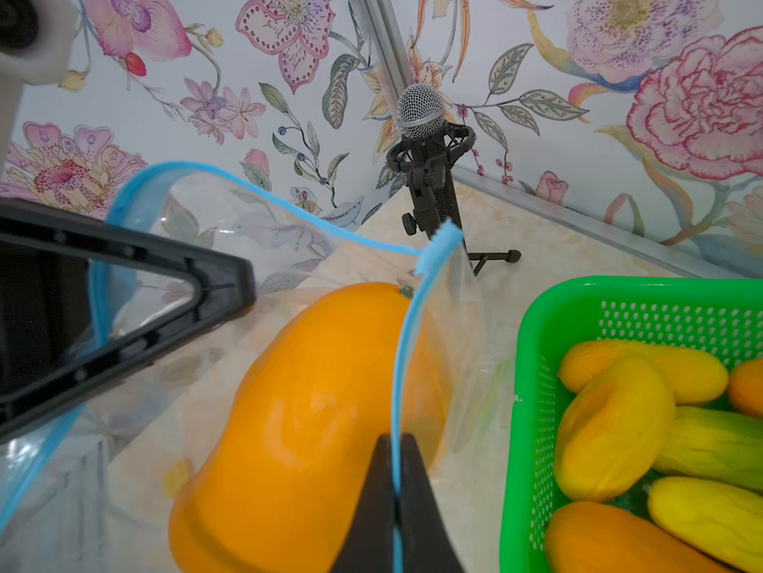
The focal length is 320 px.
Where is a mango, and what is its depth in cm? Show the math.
Pixel: (614, 428)
Endpoints: (559, 486), (664, 381)
Apparent span = √((664 − 559)² + (486 − 381)²) = 148 px
True span ≈ 10.7 cm
Depth = focal length × true span ÷ apparent span = 320 × 10.7 ÷ 148 = 23.1 cm
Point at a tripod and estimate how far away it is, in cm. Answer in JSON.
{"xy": [429, 182], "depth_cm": 28.7}
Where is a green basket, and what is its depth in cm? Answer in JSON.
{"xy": [741, 321], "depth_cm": 24.8}
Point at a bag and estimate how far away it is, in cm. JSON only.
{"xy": [112, 458], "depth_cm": 50.1}
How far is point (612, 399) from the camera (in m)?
0.234
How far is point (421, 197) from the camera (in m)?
0.299
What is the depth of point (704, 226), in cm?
34.8
